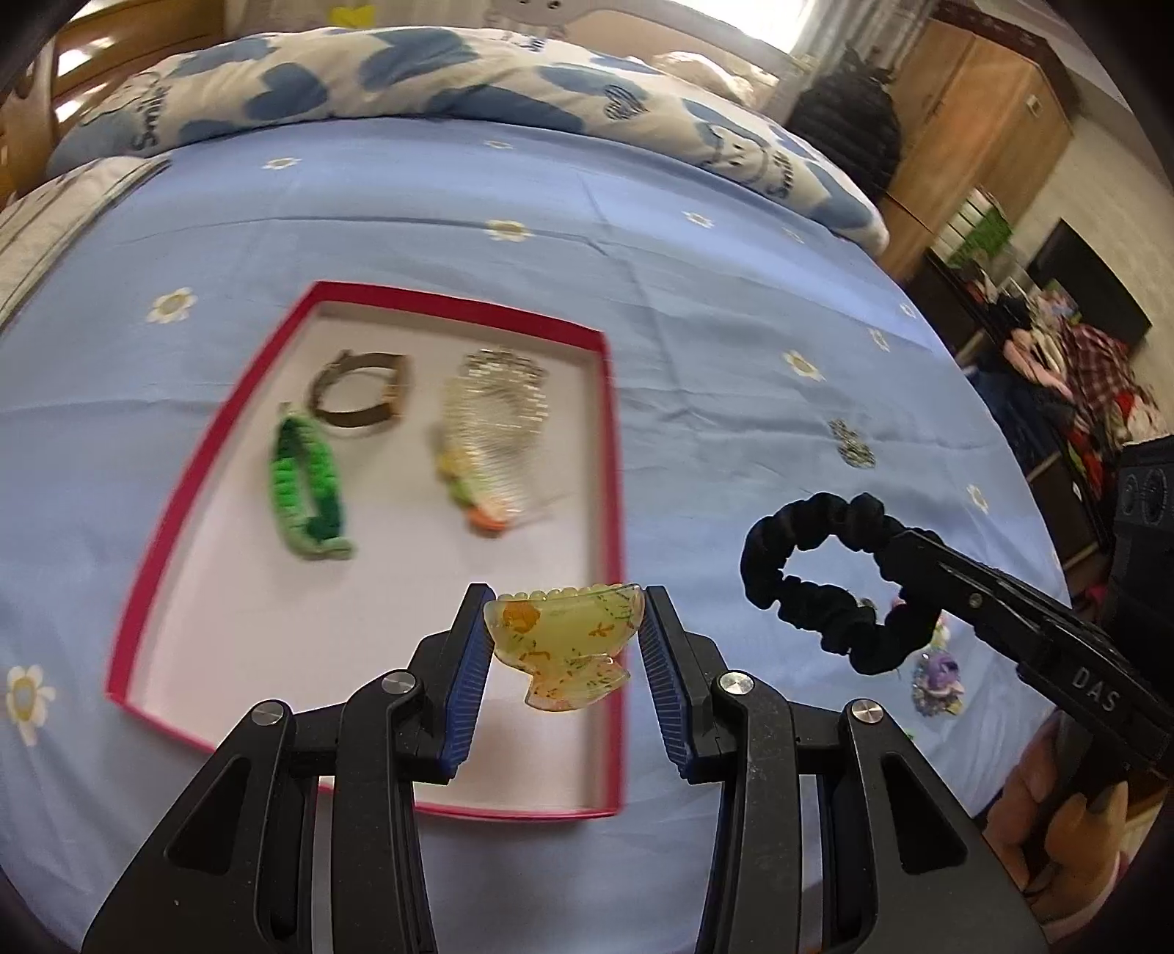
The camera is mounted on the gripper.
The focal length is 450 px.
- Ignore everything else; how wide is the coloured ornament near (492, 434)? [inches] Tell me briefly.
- For the coloured ornament near (492, 434), the width is 2.2in.
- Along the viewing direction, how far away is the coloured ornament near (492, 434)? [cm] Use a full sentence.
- The estimated depth of the coloured ornament near (492, 434) from the camera is 24.9cm.
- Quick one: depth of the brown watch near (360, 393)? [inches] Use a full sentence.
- From the viewpoint of this photo, the brown watch near (360, 393) is 9.8in away.
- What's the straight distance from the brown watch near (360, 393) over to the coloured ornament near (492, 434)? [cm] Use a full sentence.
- The vector from the brown watch near (360, 393) to the coloured ornament near (492, 434) has a length of 8.6cm.
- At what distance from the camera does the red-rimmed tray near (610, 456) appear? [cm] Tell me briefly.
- The red-rimmed tray near (610, 456) is at a depth of 24.4cm.
